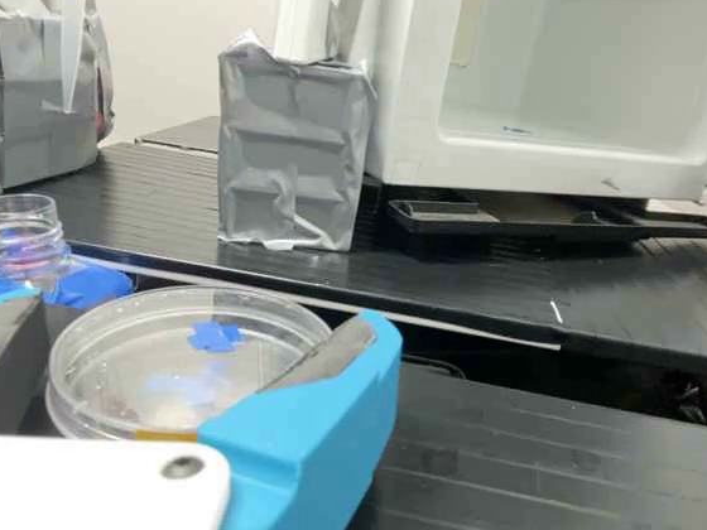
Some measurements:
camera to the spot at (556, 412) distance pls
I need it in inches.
Roughly 8.3in.
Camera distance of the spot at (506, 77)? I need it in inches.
Roughly 26.1in.
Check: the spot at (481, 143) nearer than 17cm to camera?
No.
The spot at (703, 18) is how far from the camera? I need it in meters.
Roughly 0.471m.
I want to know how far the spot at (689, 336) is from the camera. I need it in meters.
Roughly 0.302m.
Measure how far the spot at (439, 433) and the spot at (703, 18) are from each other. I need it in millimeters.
Roughly 472mm.
